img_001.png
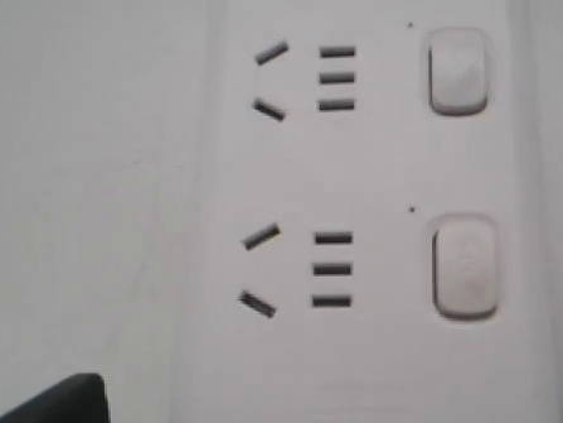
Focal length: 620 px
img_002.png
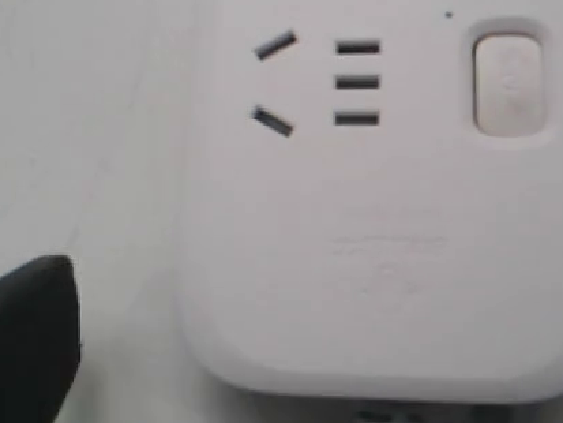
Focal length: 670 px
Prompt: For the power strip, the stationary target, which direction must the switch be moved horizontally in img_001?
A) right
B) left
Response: B

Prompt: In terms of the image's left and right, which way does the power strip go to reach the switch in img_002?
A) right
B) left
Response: A

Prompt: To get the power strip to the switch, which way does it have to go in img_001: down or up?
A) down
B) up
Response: B

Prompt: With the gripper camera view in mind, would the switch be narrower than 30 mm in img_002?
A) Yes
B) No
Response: A

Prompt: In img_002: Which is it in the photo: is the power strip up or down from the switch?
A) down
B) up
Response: A

